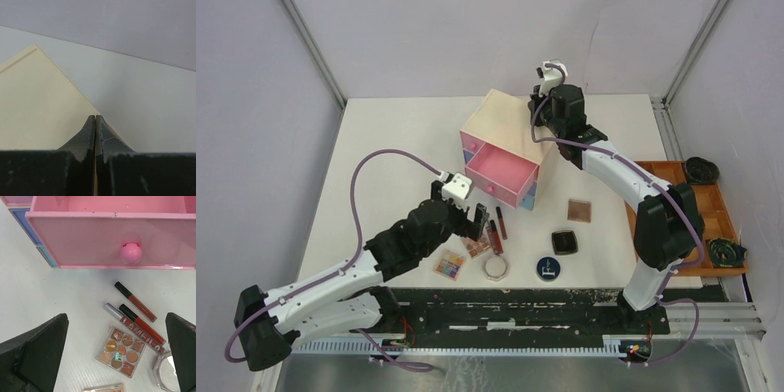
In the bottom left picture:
What's the camera depth reading for the pink drawer located at 131,233, in cm?
13.5
how much to nudge the hand left or right for the pink drawer located at 131,233
I need it in cm.
right 1.1
